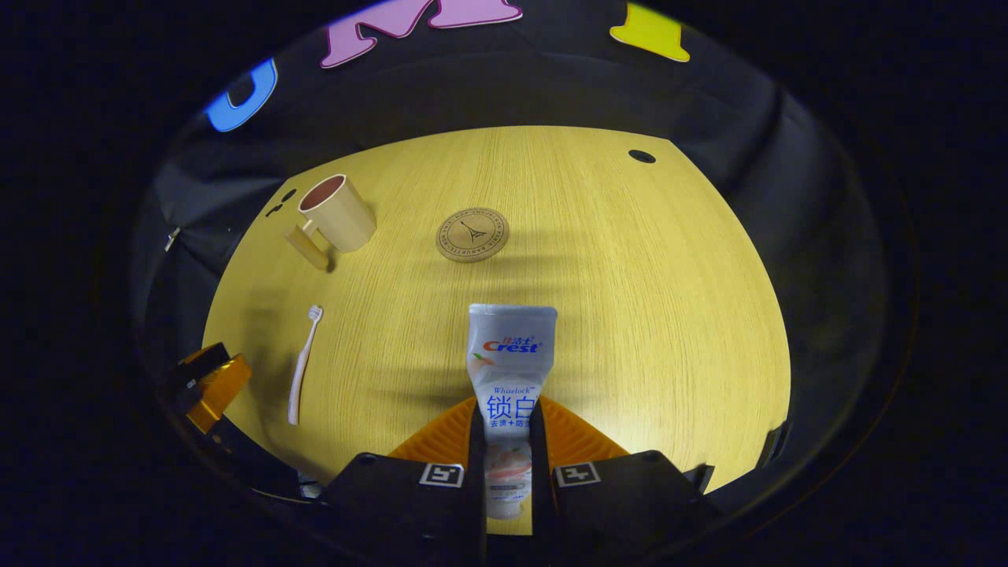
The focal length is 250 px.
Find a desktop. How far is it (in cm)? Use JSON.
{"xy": [630, 315], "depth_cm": 23.7}
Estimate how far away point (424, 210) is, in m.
0.338
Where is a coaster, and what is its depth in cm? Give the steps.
Position in the image: (472, 235)
Edges: (437, 235), (509, 235)
Span in pixels = 509 − 437 = 72 px
True span ≈ 9.0 cm
Distance from the camera = focal length × true span / span in pixels = 250 × 9.0 / 72 = 31.2 cm
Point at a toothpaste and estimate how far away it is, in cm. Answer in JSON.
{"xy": [510, 354], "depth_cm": 13.1}
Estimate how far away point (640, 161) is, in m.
0.369
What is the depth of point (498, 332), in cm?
13.5
